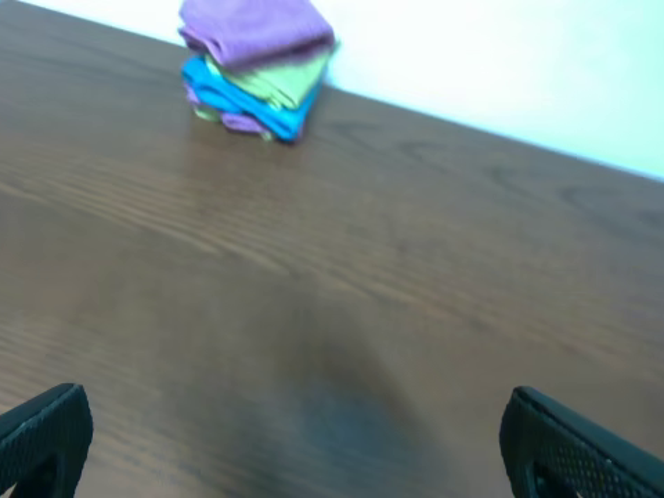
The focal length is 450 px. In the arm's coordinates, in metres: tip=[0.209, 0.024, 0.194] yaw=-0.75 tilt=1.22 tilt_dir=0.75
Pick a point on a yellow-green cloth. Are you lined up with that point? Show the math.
Yellow-green cloth: at (281, 83)
Where the gripper would land if lowered vertically: below the image
Offset right in the image ≈ 0.010 m
Offset up in the image ≈ 0.404 m
Image right, in the arm's axes = (cos(yaw), sin(yaw)) = (cos(-0.75), sin(-0.75)) = (0.732, -0.682)
Image up, in the arm's axes = (-sin(yaw), cos(yaw)) = (0.682, 0.732)
Move = offset right × image right + offset up × image up = 0.010 × (0.732, -0.682) + 0.404 × (0.682, 0.732) = (0.283, 0.289) m
Target = tip + move = (0.209, 0.024) + (0.283, 0.289) = (0.492, 0.313) m
Length of the move = √(0.283² + 0.289²) = 0.404 m
Lined up (within 0.02 m)? 0.404 ≥ 0.02, so no
